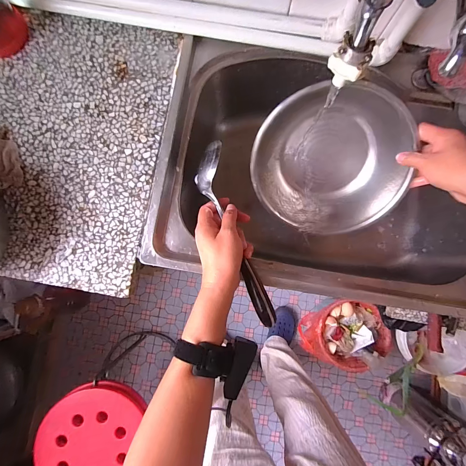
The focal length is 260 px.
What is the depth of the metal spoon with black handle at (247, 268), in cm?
39.3
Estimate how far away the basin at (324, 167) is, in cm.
46.8
